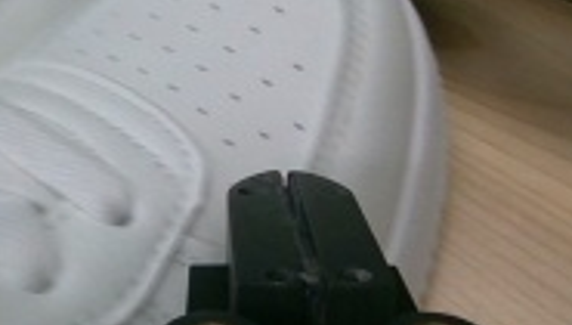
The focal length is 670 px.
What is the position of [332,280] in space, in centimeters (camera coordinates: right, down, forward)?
(0.5, 1.3, 7.6)

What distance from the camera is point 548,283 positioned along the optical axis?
15.5cm

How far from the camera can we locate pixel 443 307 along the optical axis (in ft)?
0.513

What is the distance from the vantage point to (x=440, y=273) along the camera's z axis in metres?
0.161

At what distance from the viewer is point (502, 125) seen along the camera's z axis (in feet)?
0.582

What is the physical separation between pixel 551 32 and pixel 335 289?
14.0 centimetres

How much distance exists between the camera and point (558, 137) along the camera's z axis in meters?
0.173

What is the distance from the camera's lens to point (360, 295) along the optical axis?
0.248 feet

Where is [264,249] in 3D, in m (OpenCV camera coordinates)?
(-0.003, 0.011, 0.083)

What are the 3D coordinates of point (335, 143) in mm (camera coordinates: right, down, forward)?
(8, -3, 121)

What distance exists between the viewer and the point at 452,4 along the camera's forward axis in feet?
0.657

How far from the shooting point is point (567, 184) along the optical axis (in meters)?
0.166

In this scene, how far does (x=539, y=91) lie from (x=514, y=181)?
2.7cm

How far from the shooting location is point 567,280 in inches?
6.09
